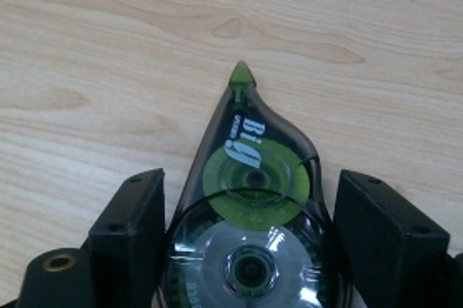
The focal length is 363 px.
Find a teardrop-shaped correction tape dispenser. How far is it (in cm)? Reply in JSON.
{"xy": [249, 240], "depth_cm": 7.8}
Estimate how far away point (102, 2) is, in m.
0.17
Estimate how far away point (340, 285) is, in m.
0.08
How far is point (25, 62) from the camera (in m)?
0.15
